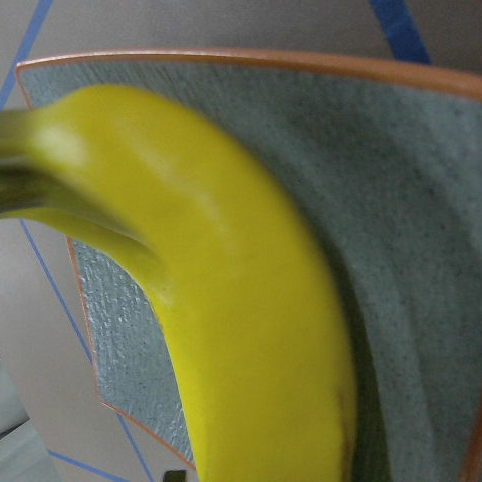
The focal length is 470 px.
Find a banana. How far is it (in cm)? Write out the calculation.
Position in the image: (113, 165)
Endpoints: (29, 111), (352, 450)
Size in the image = √((352 − 29)² + (450 − 111)²) = 468 px
Physical size ≈ 11.8 cm
Depth = focal length × physical size / size in the image = 470 × 11.8 / 468 = 11.9 cm
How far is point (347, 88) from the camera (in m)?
0.11
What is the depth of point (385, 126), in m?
0.11
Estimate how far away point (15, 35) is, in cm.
33.2
